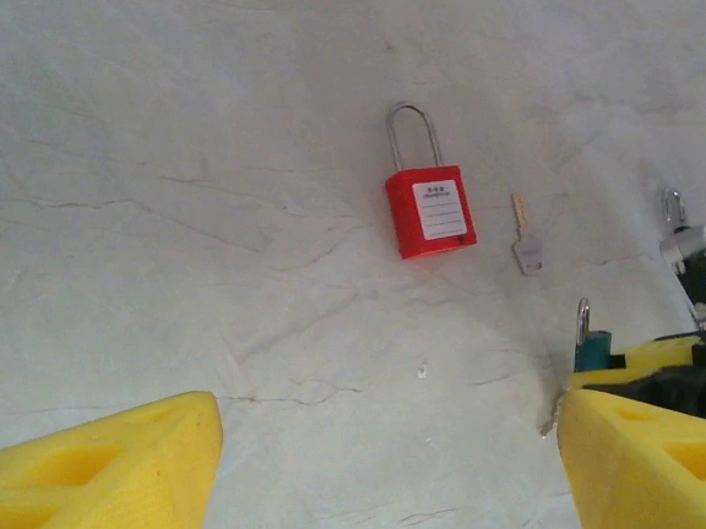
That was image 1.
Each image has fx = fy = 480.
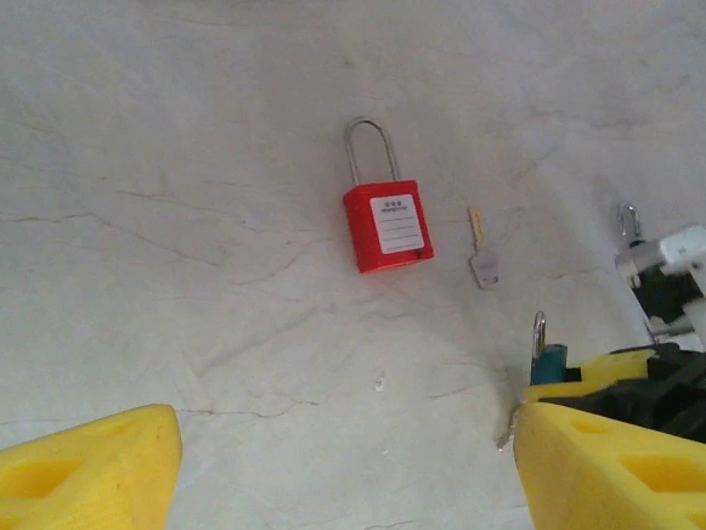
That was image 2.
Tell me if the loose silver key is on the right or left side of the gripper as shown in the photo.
right
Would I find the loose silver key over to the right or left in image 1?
right
